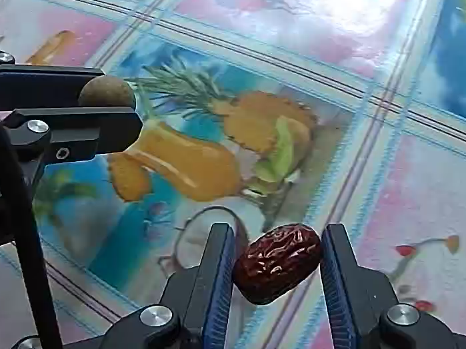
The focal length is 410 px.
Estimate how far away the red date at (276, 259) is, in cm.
11.9
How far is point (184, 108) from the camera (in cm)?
20.0
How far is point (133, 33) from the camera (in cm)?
23.0
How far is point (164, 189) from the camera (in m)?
0.18
